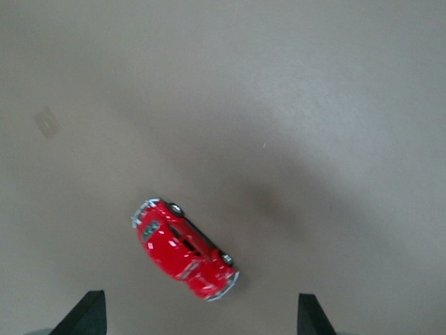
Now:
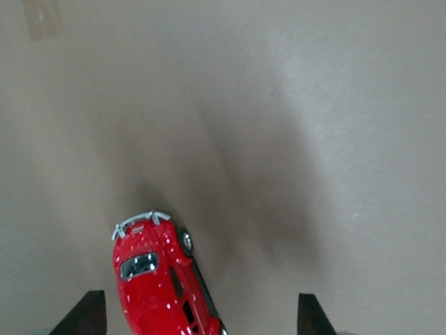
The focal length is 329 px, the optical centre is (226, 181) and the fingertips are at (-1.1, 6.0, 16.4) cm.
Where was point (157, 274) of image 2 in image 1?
[161, 231]
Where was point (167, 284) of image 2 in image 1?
[169, 234]
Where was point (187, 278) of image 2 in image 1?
[182, 228]
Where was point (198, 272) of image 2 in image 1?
[190, 224]
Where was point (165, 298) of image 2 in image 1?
[171, 242]
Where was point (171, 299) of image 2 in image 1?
[175, 242]
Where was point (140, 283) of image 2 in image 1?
[154, 240]
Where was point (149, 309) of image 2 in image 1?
[164, 252]
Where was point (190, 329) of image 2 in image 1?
[194, 255]
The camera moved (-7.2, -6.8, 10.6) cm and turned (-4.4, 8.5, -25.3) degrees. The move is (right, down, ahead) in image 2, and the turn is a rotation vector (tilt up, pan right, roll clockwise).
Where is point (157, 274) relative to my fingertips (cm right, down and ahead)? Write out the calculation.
Same point in image 1: (161, 231)
Lens distortion: small
With the camera's turn undone = (161, 231) rotated by (4.4, -8.5, 25.3) degrees = (100, 163)
Shift in y = 163 − 274 = -111 px
Pixels from centre = 163 − 181 = -18 px
Depth = (focal length × move down − pixels from centre × move ahead) / shift = (329 × (-6.8) − (-18) × 10.6) / (-111) = (-2237.2 − (-190.8)) / (-111) = -2046.4 / (-111) = 18.4 cm
Right of the camera = (x − centre x) × depth / focal length = (157 − 226) × 18.4 / 329 = -3.9 cm
Down from the camera = (y − centre y) × depth / focal length = (274 − 181) × 18.4 / 329 = 5.2 cm
Offset = (right, down, depth) − fingertips = (-3.9, 5.2, 18.4) − (-1.1, 6.0, 16.4) = (-2.8, -0.8, 2.0) cm
If I closed now, would that point be between the fingertips? no
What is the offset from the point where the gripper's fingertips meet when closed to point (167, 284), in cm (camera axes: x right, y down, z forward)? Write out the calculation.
Same point in image 1: (169, 234)
Lens distortion: small
With the camera's turn undone = (169, 234) rotated by (4.4, -8.5, 25.3) degrees = (107, 170)
Shift in y = 170 − 284 = -114 px
Pixels from centre = 170 − 181 = -11 px
Depth = (focal length × move down − pixels from centre × move ahead) / shift = (329 × (-6.8) − (-11) × 10.6) / (-114) = (-2237.2 − (-116.6)) / (-114) = -2120.6 / (-114) = 18.6 cm
Right of the camera = (x − centre x) × depth / focal length = (167 − 226) × 18.6 / 329 = -3.3 cm
Down from the camera = (y − centre y) × depth / focal length = (284 − 181) × 18.6 / 329 = 5.8 cm
Offset = (right, down, depth) − fingertips = (-3.3, 5.8, 18.6) − (-1.1, 6.0, 16.4) = (-2.2, -0.2, 2.2) cm
If I closed now, would that point be between the fingertips? no
